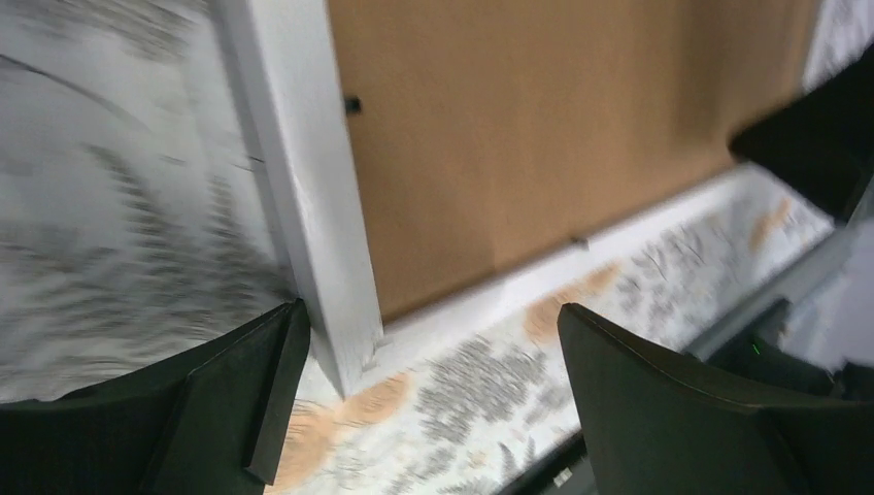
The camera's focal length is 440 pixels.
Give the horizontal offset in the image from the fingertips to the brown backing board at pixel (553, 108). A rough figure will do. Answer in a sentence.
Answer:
It's 5 centimetres to the right.
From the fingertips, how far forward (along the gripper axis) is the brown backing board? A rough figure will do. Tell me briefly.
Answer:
Around 9 centimetres to go.
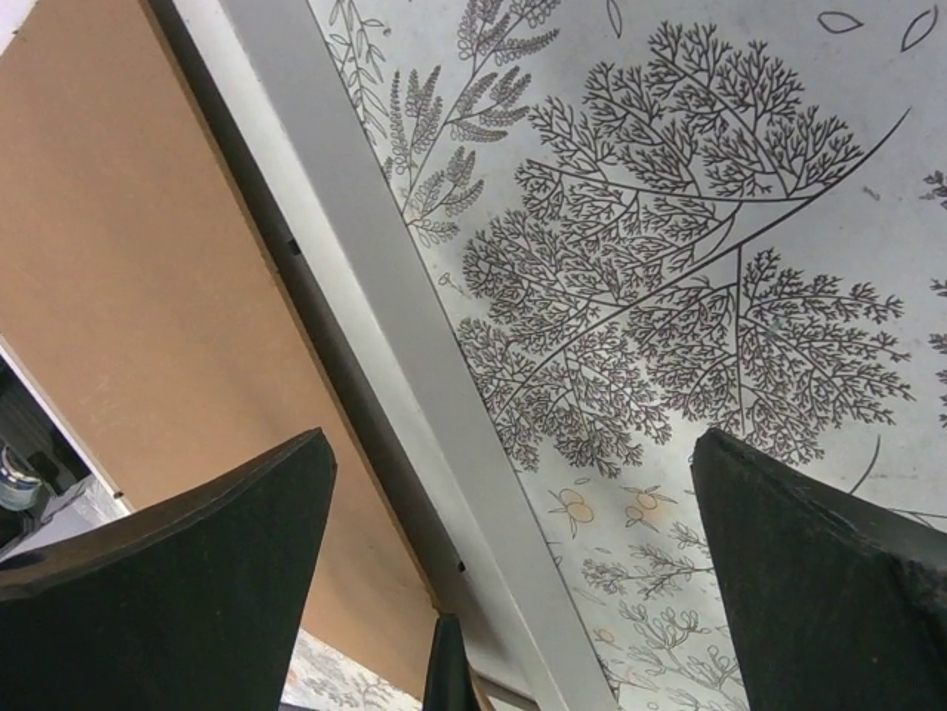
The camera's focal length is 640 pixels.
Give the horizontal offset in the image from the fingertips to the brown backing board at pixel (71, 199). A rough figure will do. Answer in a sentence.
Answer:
It's 18 centimetres to the left.
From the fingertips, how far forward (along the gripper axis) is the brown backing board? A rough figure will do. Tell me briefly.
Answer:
Around 14 centimetres to go.
